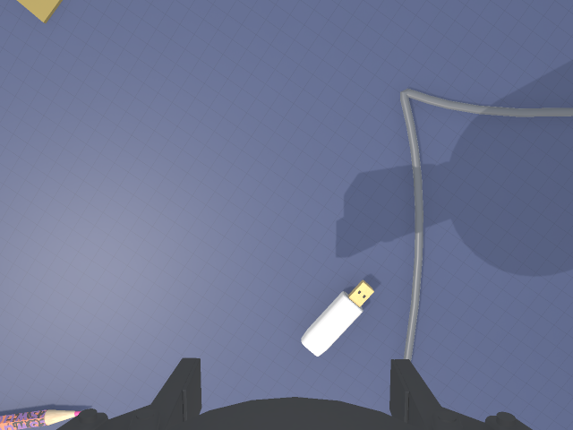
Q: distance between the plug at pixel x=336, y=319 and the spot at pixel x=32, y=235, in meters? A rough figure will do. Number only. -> 0.18
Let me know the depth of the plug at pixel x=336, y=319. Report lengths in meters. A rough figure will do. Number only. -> 0.26
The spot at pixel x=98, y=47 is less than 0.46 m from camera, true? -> Yes
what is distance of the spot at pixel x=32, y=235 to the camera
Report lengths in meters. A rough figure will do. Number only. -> 0.27
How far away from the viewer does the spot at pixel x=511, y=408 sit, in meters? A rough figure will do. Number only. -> 0.28
